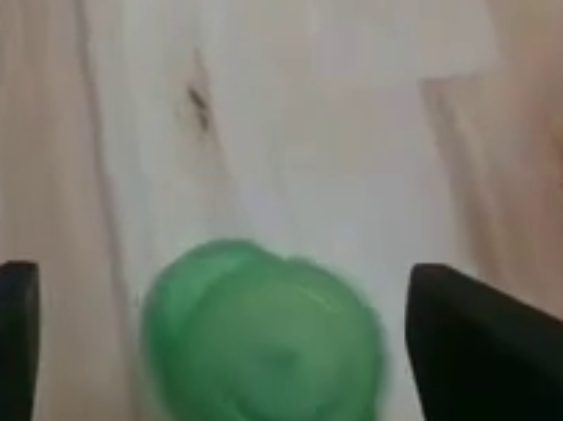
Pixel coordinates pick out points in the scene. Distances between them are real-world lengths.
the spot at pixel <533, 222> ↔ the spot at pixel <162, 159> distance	0.08 m
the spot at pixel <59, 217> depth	0.19 m
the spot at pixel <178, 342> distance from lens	0.10 m
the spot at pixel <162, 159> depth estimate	0.20 m
